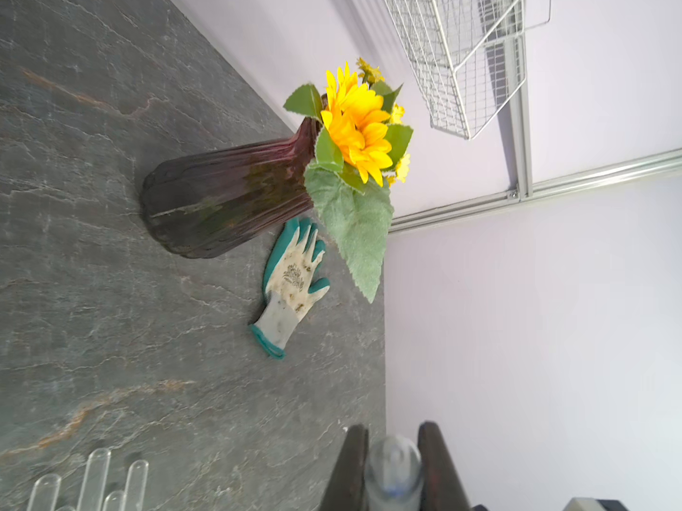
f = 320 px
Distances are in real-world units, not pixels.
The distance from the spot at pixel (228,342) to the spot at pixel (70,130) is 9.4 in.
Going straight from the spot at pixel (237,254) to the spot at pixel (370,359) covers 15.6 in.
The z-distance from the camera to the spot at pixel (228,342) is 15.9 in.
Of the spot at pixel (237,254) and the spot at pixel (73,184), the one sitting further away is the spot at pixel (237,254).
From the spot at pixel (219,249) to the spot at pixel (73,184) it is 4.7 in.
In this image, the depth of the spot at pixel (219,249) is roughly 14.0 in.
